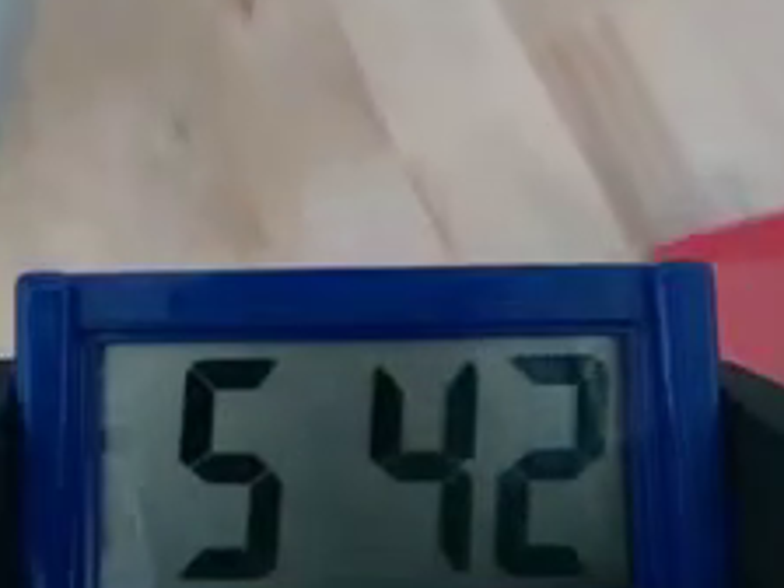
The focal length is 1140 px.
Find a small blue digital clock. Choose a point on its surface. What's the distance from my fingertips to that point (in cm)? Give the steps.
Where the fingertips would meet: at (355, 404), depth ≈ 11.0 cm
Small blue digital clock: at (362, 470), depth ≈ 9.2 cm
Forward = object depth - fingertip depth = 9.2 - 11.0 = -1.8 cm
Right of the fingertips ≈ -0.1 cm
Down from the fingertips ≈ 0.2 cm
Total distance = sqrt(forward^2 + right^2 + down^2) = sqrt((-1.8)^2 + (-0.1)^2 + 0.2^2) = 1.8 cm
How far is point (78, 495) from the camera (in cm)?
9.2
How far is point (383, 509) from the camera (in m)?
0.09
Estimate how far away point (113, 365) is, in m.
0.09
